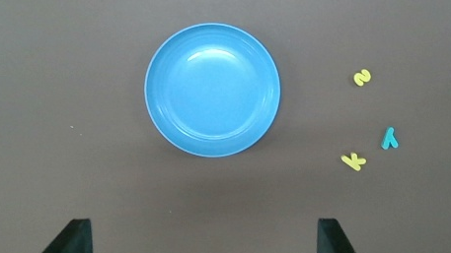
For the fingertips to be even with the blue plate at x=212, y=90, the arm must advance 16.3 inches.
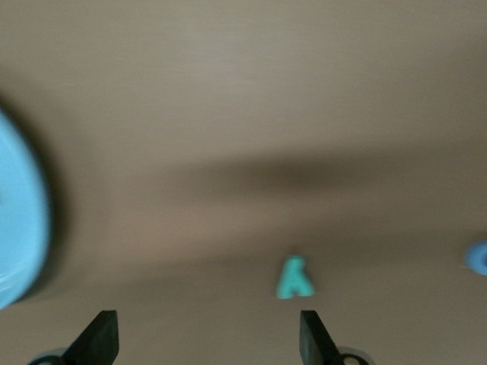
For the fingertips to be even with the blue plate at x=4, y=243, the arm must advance 3.4 inches.
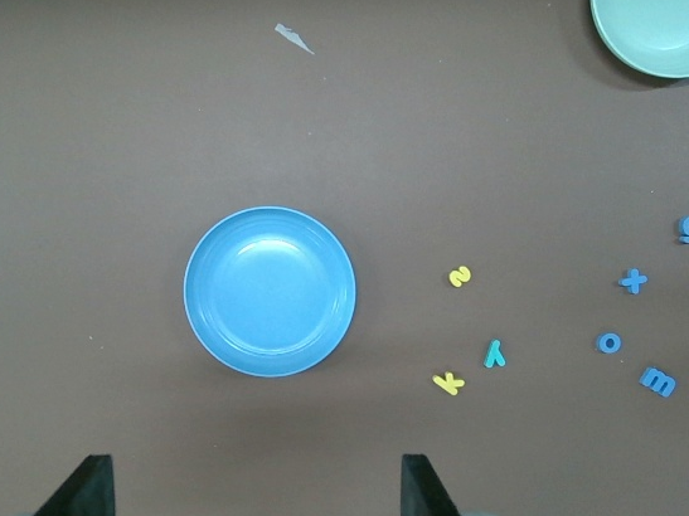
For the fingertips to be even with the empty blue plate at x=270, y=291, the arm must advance 16.4 inches.
